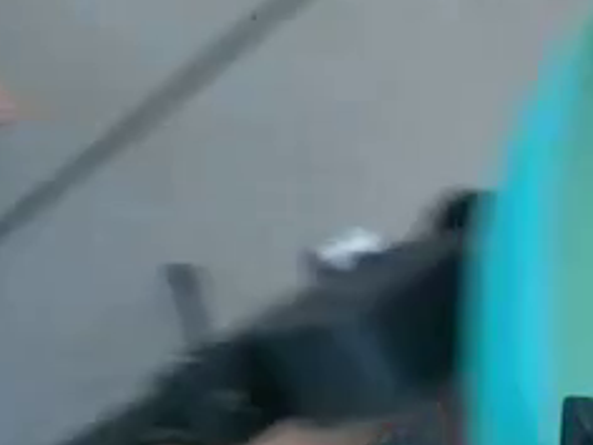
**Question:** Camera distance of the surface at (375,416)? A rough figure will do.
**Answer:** Roughly 0.17 metres.

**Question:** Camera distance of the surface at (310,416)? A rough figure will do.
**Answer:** Roughly 0.17 metres.

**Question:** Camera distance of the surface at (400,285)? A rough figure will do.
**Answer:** Roughly 0.17 metres.

